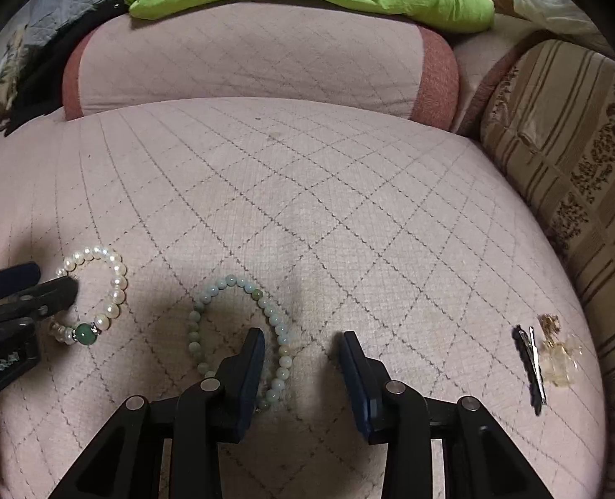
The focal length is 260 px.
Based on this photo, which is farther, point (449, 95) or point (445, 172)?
point (449, 95)

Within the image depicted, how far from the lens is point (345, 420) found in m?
0.093

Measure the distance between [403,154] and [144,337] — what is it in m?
0.280

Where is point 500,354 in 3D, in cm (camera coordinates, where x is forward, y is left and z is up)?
(11.9, -12.5, -6.3)

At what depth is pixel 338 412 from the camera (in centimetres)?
9.5

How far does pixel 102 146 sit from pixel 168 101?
6.29 inches

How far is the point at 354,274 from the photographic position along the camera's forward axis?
0.466 ft

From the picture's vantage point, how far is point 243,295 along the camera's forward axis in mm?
126

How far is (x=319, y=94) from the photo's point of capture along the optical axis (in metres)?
0.355

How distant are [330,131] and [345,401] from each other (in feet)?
0.830

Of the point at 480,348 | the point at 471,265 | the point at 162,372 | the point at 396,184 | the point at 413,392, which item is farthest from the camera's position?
the point at 396,184

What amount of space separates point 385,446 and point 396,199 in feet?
0.561

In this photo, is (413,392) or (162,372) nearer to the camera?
(413,392)

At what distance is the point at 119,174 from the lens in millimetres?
173

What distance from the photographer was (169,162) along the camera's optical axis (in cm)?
18.8

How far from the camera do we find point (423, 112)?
14.61 inches

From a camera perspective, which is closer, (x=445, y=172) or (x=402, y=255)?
(x=402, y=255)

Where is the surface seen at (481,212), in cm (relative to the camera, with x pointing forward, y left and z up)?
(21.4, -17.5, 4.1)

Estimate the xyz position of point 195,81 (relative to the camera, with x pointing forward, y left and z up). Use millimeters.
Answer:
(320, 176, 276)

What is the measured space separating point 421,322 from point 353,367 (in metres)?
0.063

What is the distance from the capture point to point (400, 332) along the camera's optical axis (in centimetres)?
12.3

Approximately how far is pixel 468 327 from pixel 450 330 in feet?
0.053

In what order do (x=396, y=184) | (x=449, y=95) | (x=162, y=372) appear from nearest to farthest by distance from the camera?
(x=162, y=372) → (x=396, y=184) → (x=449, y=95)
